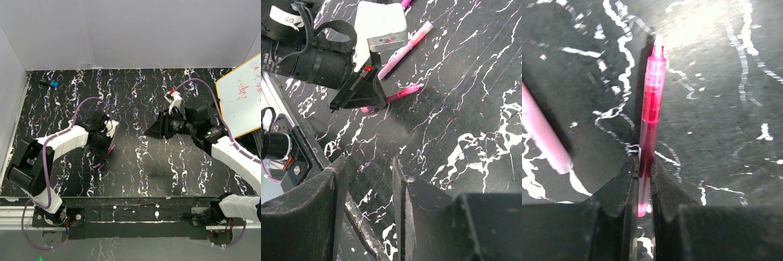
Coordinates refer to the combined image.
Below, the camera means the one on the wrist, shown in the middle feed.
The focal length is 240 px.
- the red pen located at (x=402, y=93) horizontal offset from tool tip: Right: 4 cm
